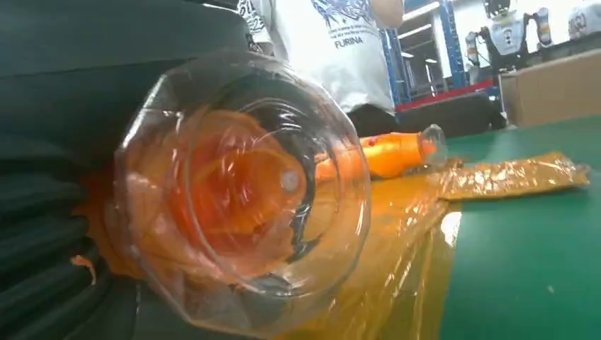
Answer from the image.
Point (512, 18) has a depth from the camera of 2381 millimetres.
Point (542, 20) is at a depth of 2385 millimetres.
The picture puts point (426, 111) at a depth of 772 millimetres.
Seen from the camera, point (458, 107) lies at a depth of 737 millimetres.
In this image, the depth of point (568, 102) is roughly 581 millimetres.
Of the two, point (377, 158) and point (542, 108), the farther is point (542, 108).
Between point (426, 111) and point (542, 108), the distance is 239 millimetres.
